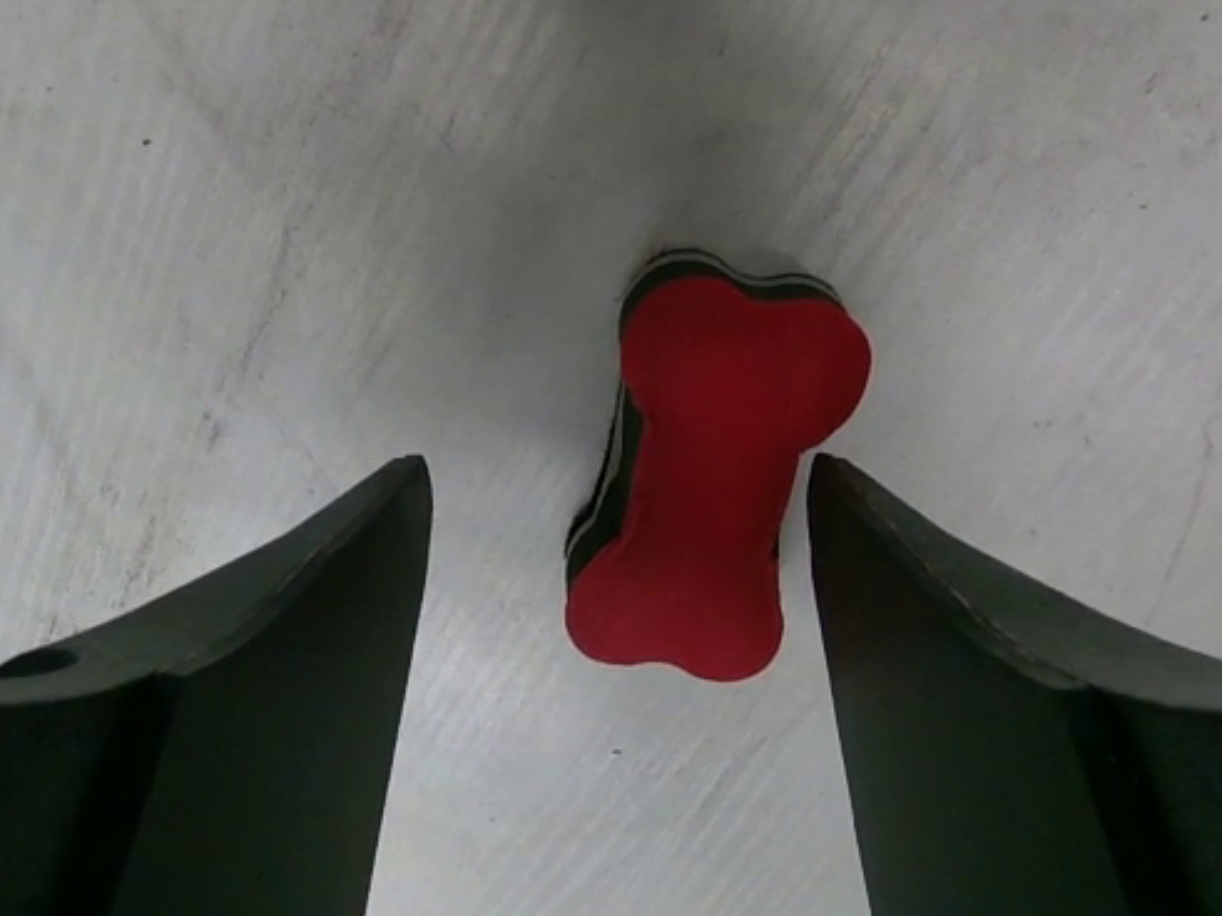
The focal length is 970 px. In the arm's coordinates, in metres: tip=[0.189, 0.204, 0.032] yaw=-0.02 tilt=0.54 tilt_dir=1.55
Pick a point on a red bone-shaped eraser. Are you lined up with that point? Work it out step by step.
Red bone-shaped eraser: pixel (715, 484)
Going straight down, the gripper lands at: (617, 451)
Gap right in the picture ~ 0.015 m
Gap up in the picture ~ -0.003 m
Picture right, in the arm's axes = (cos(yaw), sin(yaw)) = (cos(-0.02), sin(-0.02)) = (1.000, -0.020)
Picture up, in the arm's axes = (-sin(yaw), cos(yaw)) = (0.020, 1.000)
Move = gap right * picture right + gap up * picture up = 0.015 * (1.000, -0.020) + (-0.003) * (0.020, 1.000) = (0.015, -0.003) m
Goal = tip + move = (0.189, 0.204) + (0.015, -0.003) = (0.204, 0.201) m
Distance to move = sqrt(0.015**2 + (-0.003)**2) = 0.015 m
Lined up (within 0.02 m)? 0.015 < 0.02, so yes
